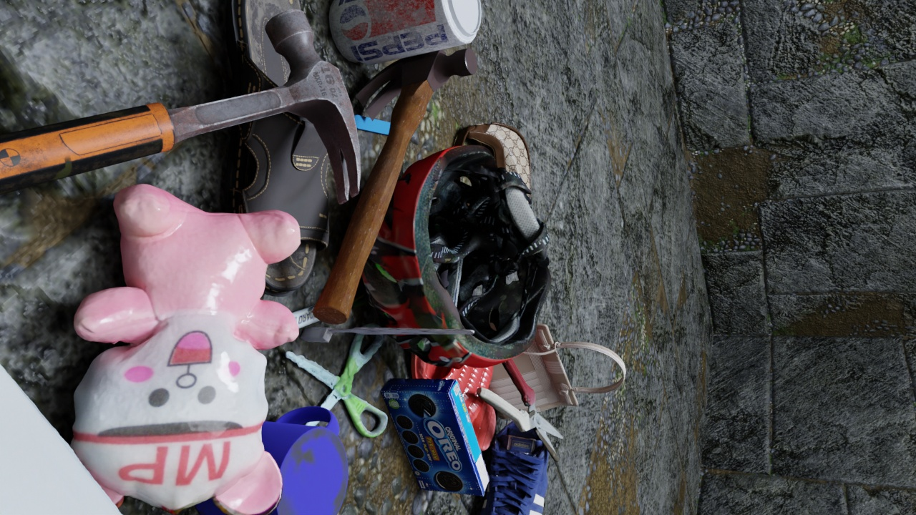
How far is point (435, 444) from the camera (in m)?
0.707
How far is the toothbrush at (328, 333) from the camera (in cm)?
54.5
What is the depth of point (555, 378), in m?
0.842
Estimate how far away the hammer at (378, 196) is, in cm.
58.6
